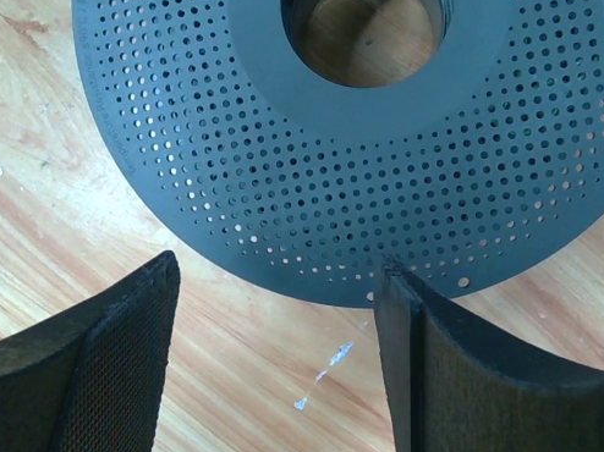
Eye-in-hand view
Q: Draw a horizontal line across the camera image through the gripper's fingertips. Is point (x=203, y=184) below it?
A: No
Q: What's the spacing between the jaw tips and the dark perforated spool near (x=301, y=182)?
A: About 1.3 inches
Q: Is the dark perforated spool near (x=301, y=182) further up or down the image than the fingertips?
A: Up
